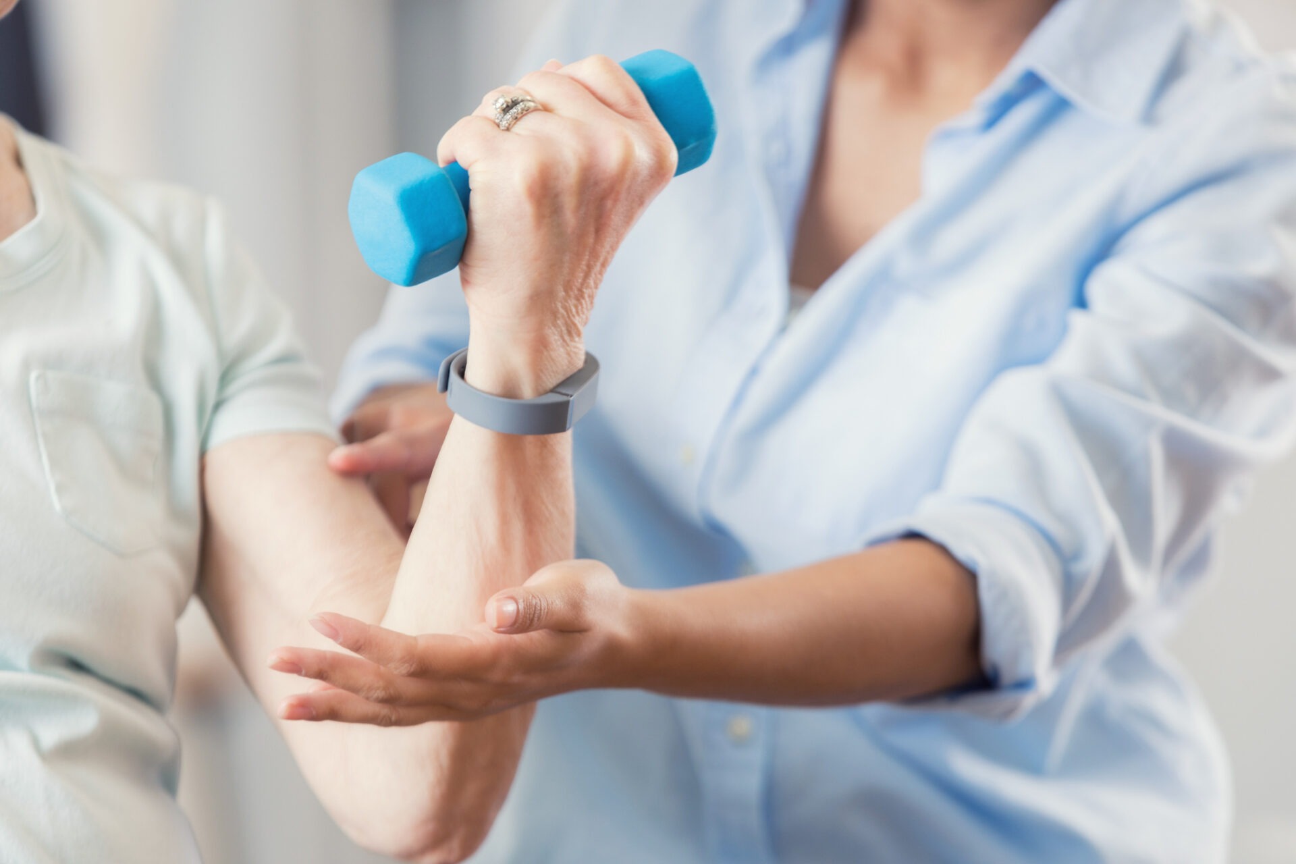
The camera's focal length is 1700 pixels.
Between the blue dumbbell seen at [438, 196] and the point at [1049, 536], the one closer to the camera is the blue dumbbell seen at [438, 196].
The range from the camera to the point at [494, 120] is 81.6 centimeters.
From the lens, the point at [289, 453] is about 100.0 centimeters away.
